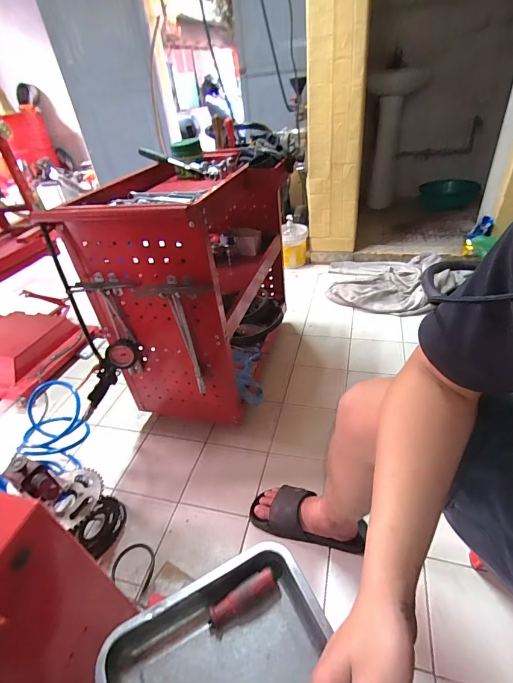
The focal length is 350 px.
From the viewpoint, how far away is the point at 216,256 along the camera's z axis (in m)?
1.238

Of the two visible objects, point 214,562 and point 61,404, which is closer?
point 214,562

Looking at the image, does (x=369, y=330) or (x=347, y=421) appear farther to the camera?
(x=369, y=330)

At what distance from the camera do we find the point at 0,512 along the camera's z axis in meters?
0.394

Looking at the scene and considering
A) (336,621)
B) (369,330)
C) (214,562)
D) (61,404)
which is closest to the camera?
(336,621)

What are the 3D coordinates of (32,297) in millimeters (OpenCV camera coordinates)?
(-1087, -212, 1715)

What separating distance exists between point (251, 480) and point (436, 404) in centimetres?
69.1

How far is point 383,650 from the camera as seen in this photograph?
0.877 ft

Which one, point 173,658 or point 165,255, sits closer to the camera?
point 173,658

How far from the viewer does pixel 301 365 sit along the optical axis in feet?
4.196

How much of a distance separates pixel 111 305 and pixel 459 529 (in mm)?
818

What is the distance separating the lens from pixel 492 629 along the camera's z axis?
0.674 m

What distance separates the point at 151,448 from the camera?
3.482 ft

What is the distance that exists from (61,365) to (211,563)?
3.265 ft

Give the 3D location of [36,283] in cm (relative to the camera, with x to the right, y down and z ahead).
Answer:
(-111.8, -29.5, 179.7)

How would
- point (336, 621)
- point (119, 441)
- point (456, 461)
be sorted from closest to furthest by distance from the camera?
point (456, 461) < point (336, 621) < point (119, 441)

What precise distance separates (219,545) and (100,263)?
0.722 metres

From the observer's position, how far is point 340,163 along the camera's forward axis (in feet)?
5.510

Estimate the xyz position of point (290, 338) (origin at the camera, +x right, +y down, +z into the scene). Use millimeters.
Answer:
(133, -13, 1382)

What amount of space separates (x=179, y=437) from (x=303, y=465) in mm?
380

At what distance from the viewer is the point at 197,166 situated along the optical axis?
108.6 cm

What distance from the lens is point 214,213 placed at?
1.263 meters

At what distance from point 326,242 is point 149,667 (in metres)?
1.809
